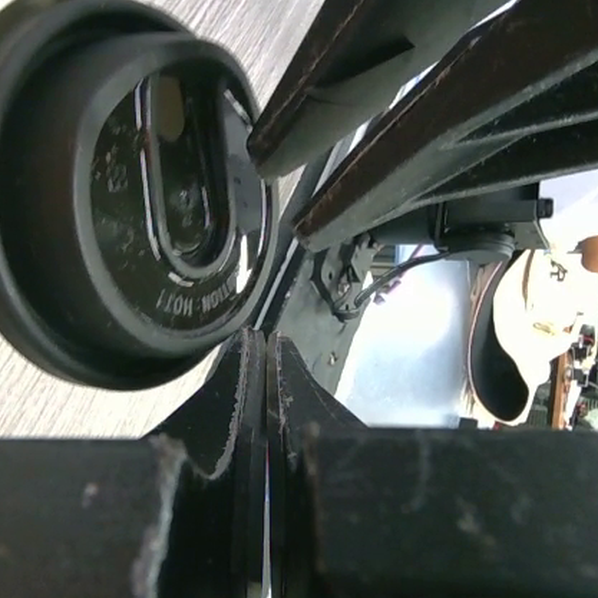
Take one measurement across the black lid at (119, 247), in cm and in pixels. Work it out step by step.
Real span ≈ 8.1 cm
Edges: (71, 2), (147, 386)
Span in the image = √((147 - 71)² + (386 - 2)²) = 391 px
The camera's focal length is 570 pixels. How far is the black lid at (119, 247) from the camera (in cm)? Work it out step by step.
Distance = focal length × real span / span in the image = 570 × 8.1 / 391 = 11.8 cm
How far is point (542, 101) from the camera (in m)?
0.105
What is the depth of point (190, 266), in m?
0.127
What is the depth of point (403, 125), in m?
0.101
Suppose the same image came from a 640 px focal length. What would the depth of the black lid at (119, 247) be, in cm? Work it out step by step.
Distance = focal length × real span / span in the image = 640 × 8.1 / 391 = 13.3 cm
